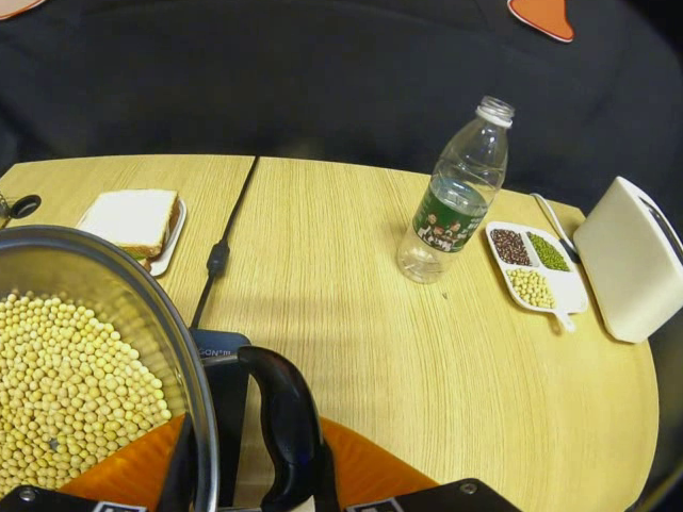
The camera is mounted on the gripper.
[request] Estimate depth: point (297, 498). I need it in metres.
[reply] 0.095 metres
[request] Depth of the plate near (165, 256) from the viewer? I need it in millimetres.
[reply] 332 millimetres
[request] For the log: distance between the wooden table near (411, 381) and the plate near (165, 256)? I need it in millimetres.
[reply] 292 millimetres
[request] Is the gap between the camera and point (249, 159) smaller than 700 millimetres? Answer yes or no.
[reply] yes
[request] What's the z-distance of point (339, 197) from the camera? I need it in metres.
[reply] 0.478 metres
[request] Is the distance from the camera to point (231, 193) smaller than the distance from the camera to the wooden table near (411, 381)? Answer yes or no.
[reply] no
